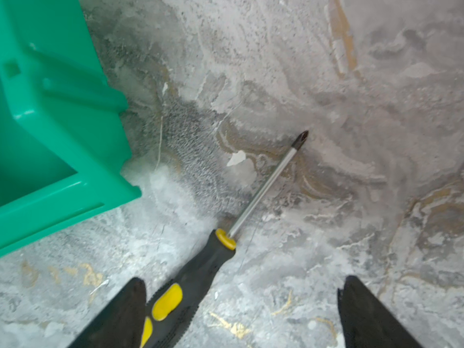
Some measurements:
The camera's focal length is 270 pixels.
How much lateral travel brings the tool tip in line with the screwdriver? 35 mm left.
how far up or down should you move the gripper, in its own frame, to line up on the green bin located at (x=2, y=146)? 4 mm up.
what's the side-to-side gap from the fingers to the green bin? 156 mm left.
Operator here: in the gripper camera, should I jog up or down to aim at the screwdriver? Down.
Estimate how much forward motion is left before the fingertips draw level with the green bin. 94 mm.
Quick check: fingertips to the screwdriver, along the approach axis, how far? 27 mm.
